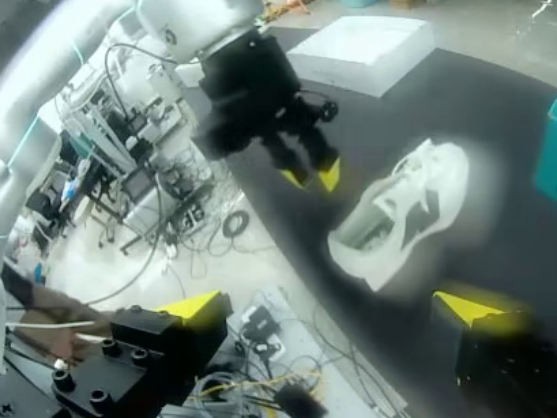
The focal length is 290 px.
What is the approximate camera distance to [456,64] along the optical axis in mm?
589

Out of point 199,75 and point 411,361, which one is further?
point 199,75

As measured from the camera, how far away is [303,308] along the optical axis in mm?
1229

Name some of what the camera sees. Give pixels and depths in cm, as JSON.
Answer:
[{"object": "shoe", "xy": [407, 211], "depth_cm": 36.6}]

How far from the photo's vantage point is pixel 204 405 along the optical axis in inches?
34.88

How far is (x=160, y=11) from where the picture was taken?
181 millimetres

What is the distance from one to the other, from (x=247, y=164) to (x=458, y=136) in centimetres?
52.3

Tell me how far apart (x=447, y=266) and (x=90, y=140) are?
93.24 inches

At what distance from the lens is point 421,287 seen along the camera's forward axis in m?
0.38

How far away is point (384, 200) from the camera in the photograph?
1.256 feet

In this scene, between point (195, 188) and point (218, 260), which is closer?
point (218, 260)

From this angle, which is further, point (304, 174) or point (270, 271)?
point (270, 271)

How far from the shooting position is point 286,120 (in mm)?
258

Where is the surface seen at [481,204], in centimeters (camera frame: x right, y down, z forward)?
(32.9, -0.2, 38.6)

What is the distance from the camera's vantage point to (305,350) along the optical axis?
1050mm

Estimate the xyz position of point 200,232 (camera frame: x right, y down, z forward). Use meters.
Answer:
(-0.540, 0.162, 1.943)

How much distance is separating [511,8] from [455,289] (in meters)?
3.29

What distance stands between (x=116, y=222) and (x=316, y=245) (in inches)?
114.50
